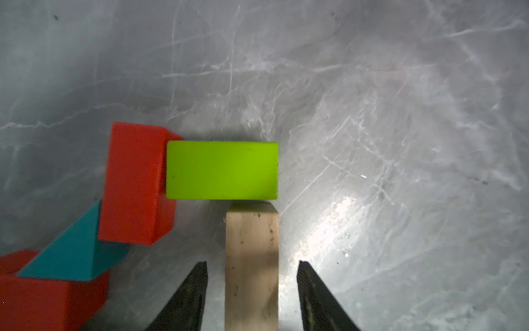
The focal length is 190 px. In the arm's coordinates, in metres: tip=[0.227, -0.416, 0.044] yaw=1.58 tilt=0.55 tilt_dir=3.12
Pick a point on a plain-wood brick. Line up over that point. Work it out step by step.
Plain-wood brick: pixel (252, 257)
Where the gripper would land: (259, 270)
Error right in the image ≈ -0.004 m
Error up in the image ≈ 0.008 m
Image right, in the arm's axes = (cos(yaw), sin(yaw)) = (cos(1.58), sin(1.58)) = (-0.009, 1.000)
Image up, in the arm's axes = (-sin(yaw), cos(yaw)) = (-1.000, -0.009)
Move = error right × image right + error up × image up = -0.004 × (-0.009, 1.000) + 0.008 × (-1.000, -0.009) = (-0.008, -0.004) m
Target = tip + move = (0.227, -0.416) + (-0.008, -0.004) = (0.219, -0.420) m
Distance to move = √((-0.008)² + (-0.004)²) = 0.009 m
Lined up before the move (within 0.02 m)? 0.009 < 0.02, so yes
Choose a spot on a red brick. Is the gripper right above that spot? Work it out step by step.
Red brick: pixel (134, 183)
Where the gripper would land: (259, 270)
Error right in the image ≈ -0.066 m
Error up in the image ≈ 0.042 m
Image right, in the arm's axes = (cos(yaw), sin(yaw)) = (cos(1.58), sin(1.58)) = (-0.009, 1.000)
Image up, in the arm's axes = (-sin(yaw), cos(yaw)) = (-1.000, -0.009)
Move = error right × image right + error up × image up = -0.066 × (-0.009, 1.000) + 0.042 × (-1.000, -0.009) = (-0.041, -0.066) m
Target = tip + move = (0.227, -0.416) + (-0.041, -0.066) = (0.186, -0.482) m
Distance to move = √((-0.041)² + (-0.066)²) = 0.078 m
Lined up (within 0.02 m)? 0.078 ≥ 0.02, so no
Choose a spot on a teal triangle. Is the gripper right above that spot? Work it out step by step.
Teal triangle: pixel (72, 257)
Where the gripper would land: (259, 270)
Error right in the image ≈ -0.098 m
Error up in the image ≈ 0.006 m
Image right, in the arm's axes = (cos(yaw), sin(yaw)) = (cos(1.58), sin(1.58)) = (-0.009, 1.000)
Image up, in the arm's axes = (-sin(yaw), cos(yaw)) = (-1.000, -0.009)
Move = error right × image right + error up × image up = -0.098 × (-0.009, 1.000) + 0.006 × (-1.000, -0.009) = (-0.005, -0.098) m
Target = tip + move = (0.227, -0.416) + (-0.005, -0.098) = (0.222, -0.514) m
Distance to move = √((-0.005)² + (-0.098)²) = 0.098 m
Lined up (within 0.02 m)? 0.098 ≥ 0.02, so no
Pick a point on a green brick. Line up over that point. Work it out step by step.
Green brick: pixel (221, 170)
Where the gripper would land: (259, 270)
Error right in the image ≈ -0.021 m
Error up in the image ≈ 0.048 m
Image right, in the arm's axes = (cos(yaw), sin(yaw)) = (cos(1.58), sin(1.58)) = (-0.009, 1.000)
Image up, in the arm's axes = (-sin(yaw), cos(yaw)) = (-1.000, -0.009)
Move = error right × image right + error up × image up = -0.021 × (-0.009, 1.000) + 0.048 × (-1.000, -0.009) = (-0.048, -0.021) m
Target = tip + move = (0.227, -0.416) + (-0.048, -0.021) = (0.179, -0.437) m
Distance to move = √((-0.048)² + (-0.021)²) = 0.052 m
Lined up before the move (within 0.02 m)? 0.052 ≥ 0.02, so no
